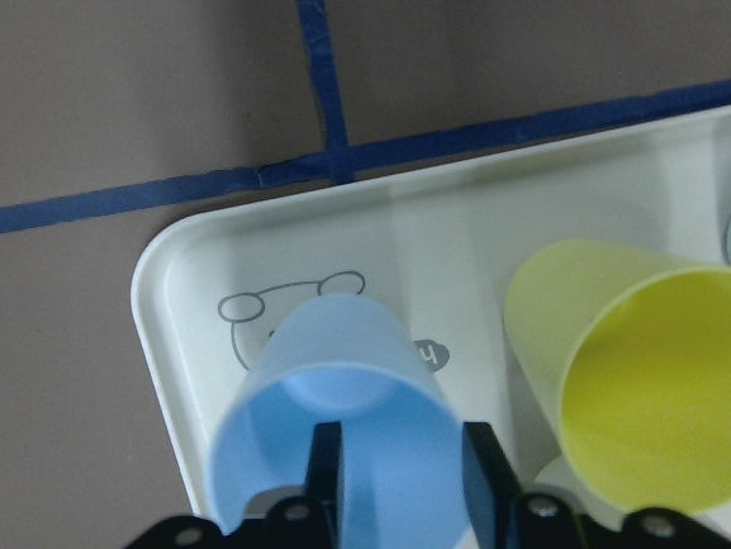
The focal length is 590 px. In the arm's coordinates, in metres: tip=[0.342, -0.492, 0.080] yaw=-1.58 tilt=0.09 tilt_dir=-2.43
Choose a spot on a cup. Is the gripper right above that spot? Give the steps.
Cup: pixel (341, 378)
Spot straight below the gripper: (376, 351)
Gap right in the image ≈ -0.015 m
Gap up in the image ≈ -0.008 m
Image right, in the arm's axes = (cos(yaw), sin(yaw)) = (cos(-1.58), sin(-1.58)) = (-0.009, -1.000)
Image up, in the arm's axes = (-sin(yaw), cos(yaw)) = (1.000, -0.009)
Move = gap right × image right + gap up × image up = -0.015 × (-0.009, -1.000) + (-0.008) × (1.000, -0.009) = (-0.008, 0.015) m
Target = tip + move = (0.342, -0.492) + (-0.008, 0.015) = (0.334, -0.477) m
Length of the move = √((-0.008)² + 0.015²) = 0.017 m
Lined up (within 0.02 m)? 0.017 < 0.02, so yes
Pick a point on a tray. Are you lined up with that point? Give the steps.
Tray: pixel (164, 321)
Spot straight below the gripper: (376, 351)
Gap right in the image ≈ -0.084 m
Gap up in the image ≈ 0.017 m
Image right, in the arm's axes = (cos(yaw), sin(yaw)) = (cos(-1.58), sin(-1.58)) = (-0.009, -1.000)
Image up, in the arm's axes = (-sin(yaw), cos(yaw)) = (1.000, -0.009)
Move = gap right × image right + gap up × image up = -0.084 × (-0.009, -1.000) + 0.017 × (1.000, -0.009) = (0.018, 0.084) m
Target = tip + move = (0.342, -0.492) + (0.018, 0.084) = (0.360, -0.408) m
Length of the move = √(0.018² + 0.084²) = 0.086 m
Lined up (within 0.02 m)? 0.086 ≥ 0.02, so no
